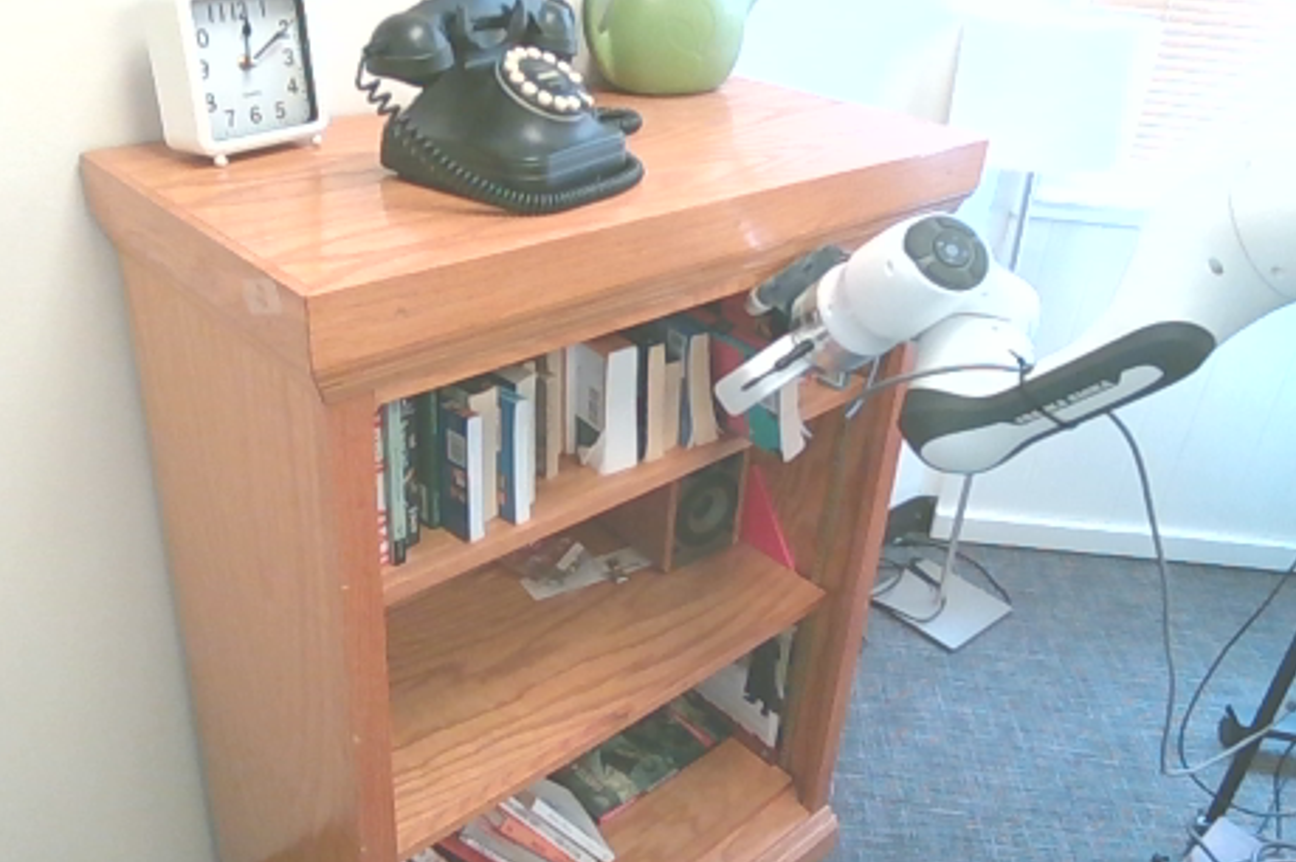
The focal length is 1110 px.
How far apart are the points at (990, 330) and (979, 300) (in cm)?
4.0
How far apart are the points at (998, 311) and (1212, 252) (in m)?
0.204
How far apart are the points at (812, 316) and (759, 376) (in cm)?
7.1
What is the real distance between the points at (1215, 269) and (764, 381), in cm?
38.1
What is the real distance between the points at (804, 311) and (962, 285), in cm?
16.3
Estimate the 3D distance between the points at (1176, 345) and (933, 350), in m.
0.202
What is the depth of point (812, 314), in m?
0.986
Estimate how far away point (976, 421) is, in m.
0.851
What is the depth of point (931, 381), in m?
0.896
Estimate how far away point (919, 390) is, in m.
0.896
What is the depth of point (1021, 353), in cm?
91.4
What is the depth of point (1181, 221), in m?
0.723
